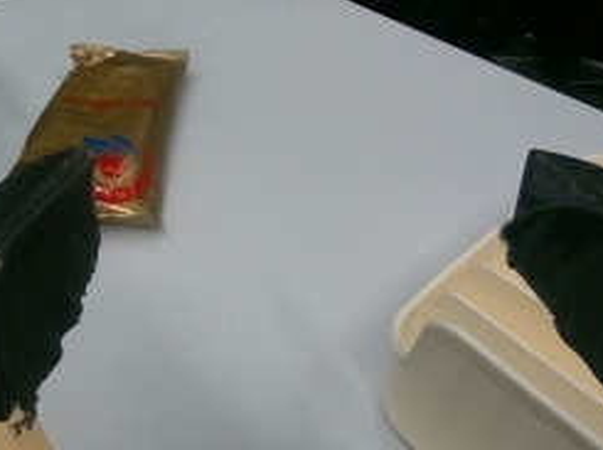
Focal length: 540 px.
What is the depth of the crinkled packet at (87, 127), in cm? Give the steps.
True size ≈ 8.5 cm
Opposite edges: (39, 119), (165, 140)
Size in pixels = √((165 − 39)² + (140 − 119)²) = 128 px
Depth = focal length × true size / size in pixels = 540 × 8.5 / 128 = 35.9 cm
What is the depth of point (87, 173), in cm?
9.3
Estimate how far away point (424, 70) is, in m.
0.516
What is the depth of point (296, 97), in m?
0.454
